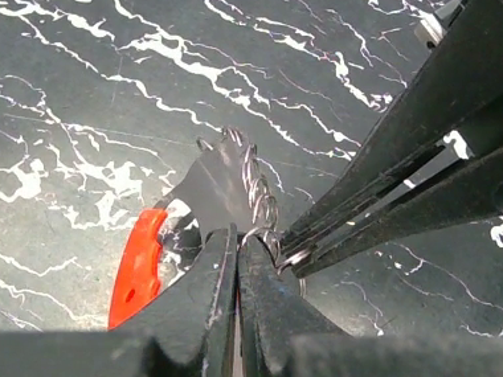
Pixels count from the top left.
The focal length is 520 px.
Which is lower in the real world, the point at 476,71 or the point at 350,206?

The point at 350,206

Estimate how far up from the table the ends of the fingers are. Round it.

15 centimetres

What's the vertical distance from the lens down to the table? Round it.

29 centimetres

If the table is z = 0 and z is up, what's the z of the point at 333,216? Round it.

15 centimetres

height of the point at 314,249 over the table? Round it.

13 centimetres

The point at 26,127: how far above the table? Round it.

0 centimetres

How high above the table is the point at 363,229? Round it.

15 centimetres

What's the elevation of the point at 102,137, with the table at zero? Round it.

0 centimetres

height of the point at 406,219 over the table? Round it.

16 centimetres

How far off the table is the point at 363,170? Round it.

17 centimetres

